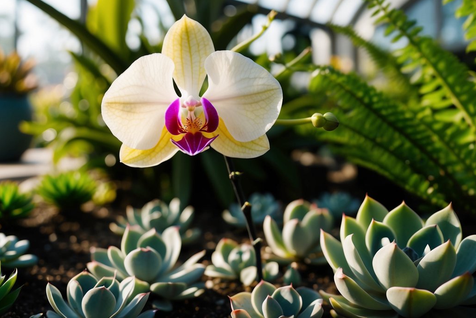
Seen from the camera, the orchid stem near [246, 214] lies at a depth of 30 cm.
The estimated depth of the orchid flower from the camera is 26 cm.
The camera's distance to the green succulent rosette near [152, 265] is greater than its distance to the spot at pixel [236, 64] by 7 cm.
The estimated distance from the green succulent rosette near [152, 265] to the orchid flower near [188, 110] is 13 cm.
